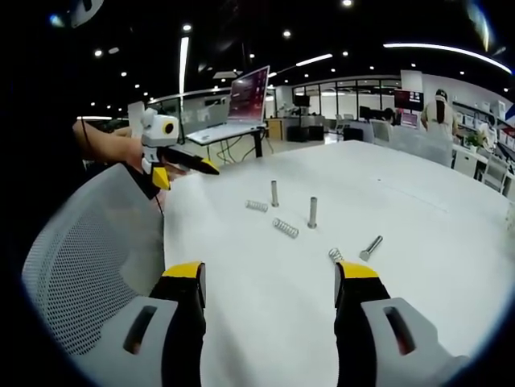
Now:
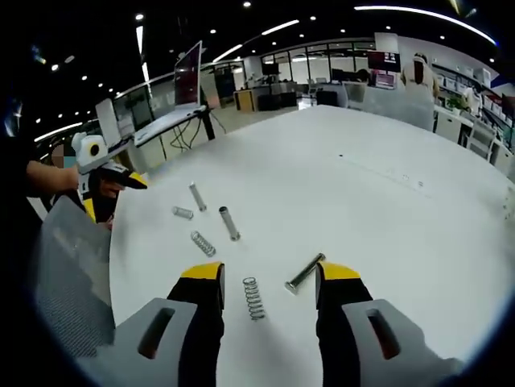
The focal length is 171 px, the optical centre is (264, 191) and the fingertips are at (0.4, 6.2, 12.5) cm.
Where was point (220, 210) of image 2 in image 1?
[310, 199]
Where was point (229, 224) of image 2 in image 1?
[313, 213]
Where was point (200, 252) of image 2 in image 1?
[281, 235]
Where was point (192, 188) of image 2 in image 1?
[273, 183]
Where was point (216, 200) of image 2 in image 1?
[285, 201]
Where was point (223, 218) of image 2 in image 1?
[311, 206]
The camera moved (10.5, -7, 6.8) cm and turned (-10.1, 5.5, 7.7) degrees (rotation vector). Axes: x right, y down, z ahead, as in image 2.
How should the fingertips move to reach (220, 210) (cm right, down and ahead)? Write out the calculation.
In image 1: (310, 199)
Lens distortion: small
With the camera's turn undone = (310, 199) rotated by (10.1, -5.5, -7.7) degrees = (292, 164)
Parallax in x = 292 - 220 = 72 px
Pixels from centre = 292 - 264 = 28 px
Depth = (focal length * move right - pixels from centre * move ahead) / parallax = (171 * 10.5 - 28 * 6.8) / 72 = (1795.5 - 190.4) / 72 = 1605.1 / 72 = 22.3 cm
Right of the camera = (x - centre x) * depth / focal length = (220 - 264) * 22.3 / 171 = -5.7 cm
Down from the camera = (y - centre y) * depth / focal length = (210 - 191) * 22.3 / 171 = 2.5 cm
Offset = (right, down, depth) - fingertips = (-5.7, 2.5, 22.3) - (0.4, 6.2, 12.5) = (-6.1, -3.7, 9.8) cm
Is that point where the fingertips would close? no
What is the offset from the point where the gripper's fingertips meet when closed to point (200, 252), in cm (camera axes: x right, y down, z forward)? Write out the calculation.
In image 1: (281, 235)
Lens distortion: too large to triangulate
Depth: about 23.2 cm
Right of the camera: about -9.6 cm
Down from the camera: about 9.2 cm
Offset = (right, down, depth) - fingertips = (-9.6, 9.2, 23.2) - (0.4, 6.2, 12.5) = (-10.0, 3.0, 10.7) cm
Is that point where the fingertips would close? no
